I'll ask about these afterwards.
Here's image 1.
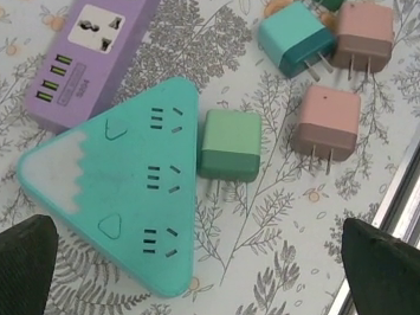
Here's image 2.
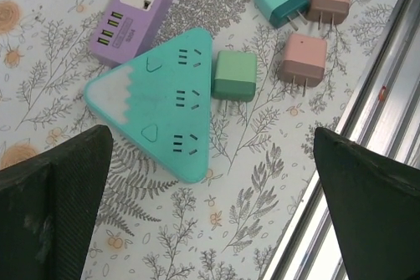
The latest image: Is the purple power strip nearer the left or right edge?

left

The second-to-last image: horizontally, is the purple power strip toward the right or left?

left

